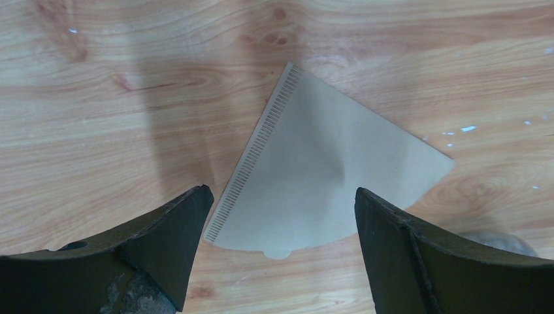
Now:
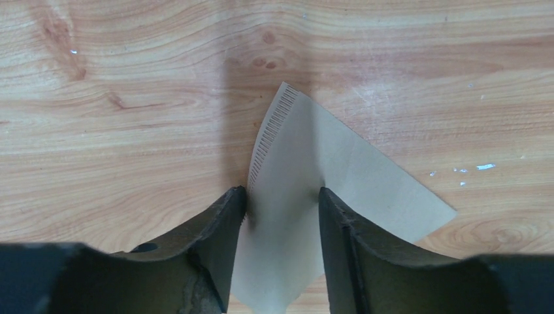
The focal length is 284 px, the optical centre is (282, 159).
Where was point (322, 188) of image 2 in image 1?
moved
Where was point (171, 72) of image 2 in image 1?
[181, 51]
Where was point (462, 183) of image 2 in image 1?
[450, 145]
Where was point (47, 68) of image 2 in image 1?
[41, 49]
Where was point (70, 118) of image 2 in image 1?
[70, 104]
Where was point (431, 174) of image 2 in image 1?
[424, 138]
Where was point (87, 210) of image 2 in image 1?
[91, 202]
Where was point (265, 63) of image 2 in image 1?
[276, 39]
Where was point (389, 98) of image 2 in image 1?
[390, 69]
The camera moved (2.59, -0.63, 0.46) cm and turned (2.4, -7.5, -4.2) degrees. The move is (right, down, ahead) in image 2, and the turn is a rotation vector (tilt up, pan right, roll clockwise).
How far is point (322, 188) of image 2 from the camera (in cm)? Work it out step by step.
Match in image 1: it moved, so can't triangulate
Depth by eye ~ 14.3 cm
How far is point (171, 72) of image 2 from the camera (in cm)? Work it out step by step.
Match in image 1: (181, 51)
Lens distortion: small
With the camera's turn undone = (181, 51) rotated by (-2.4, 7.5, 4.2) degrees = (230, 62)
Disparity in x = 230 - 171 = 59 px
Pixels from centre = 230 - 282 = -52 px
Depth = (focal length * move right - pixels from centre * move ahead) / disparity = (284 * 2.59 - (-52) * 0.46) / 59 = (735.56 - (-23.92)) / 59 = 759.48 / 59 = 12.9 cm
